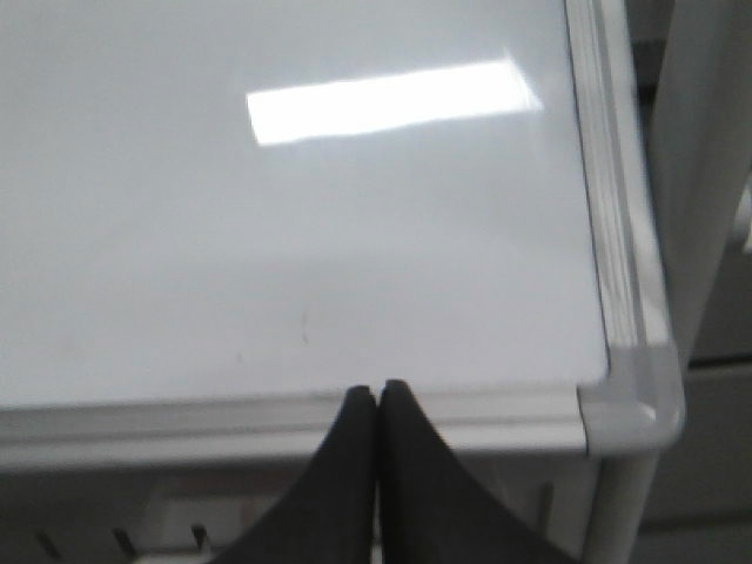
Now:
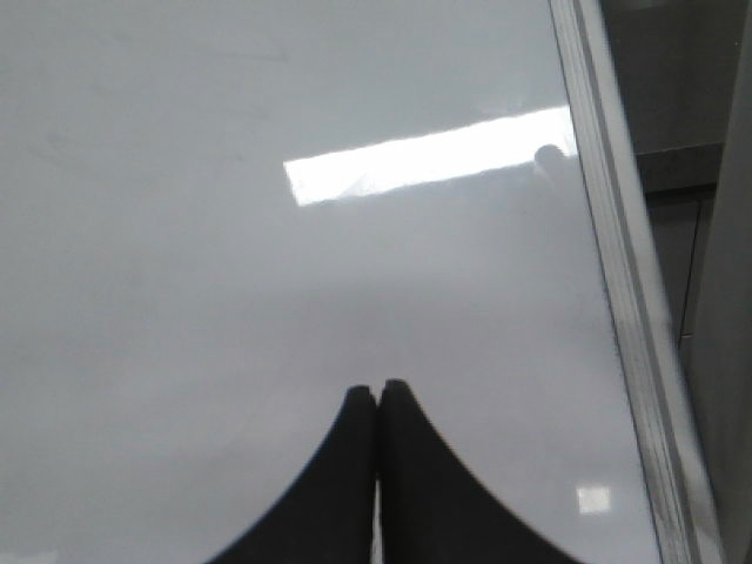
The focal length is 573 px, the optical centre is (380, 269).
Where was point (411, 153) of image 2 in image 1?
out of view
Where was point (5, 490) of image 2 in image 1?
out of view
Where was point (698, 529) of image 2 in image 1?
[645, 300]
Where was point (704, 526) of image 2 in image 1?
[651, 297]
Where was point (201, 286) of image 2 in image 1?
[119, 45]
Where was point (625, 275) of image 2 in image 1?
[591, 50]
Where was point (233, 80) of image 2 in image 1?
out of view
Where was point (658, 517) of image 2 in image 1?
[604, 290]
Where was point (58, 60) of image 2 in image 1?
out of view
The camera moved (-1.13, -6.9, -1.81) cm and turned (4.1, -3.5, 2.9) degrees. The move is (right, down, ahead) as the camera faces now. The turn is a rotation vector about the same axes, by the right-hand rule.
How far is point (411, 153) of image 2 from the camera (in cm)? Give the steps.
In image 1: out of view, so can't triangulate
Estimated depth: about 24.8 cm
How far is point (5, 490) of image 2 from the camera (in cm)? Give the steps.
In image 1: out of view, so can't triangulate
Estimated depth: about 22.7 cm
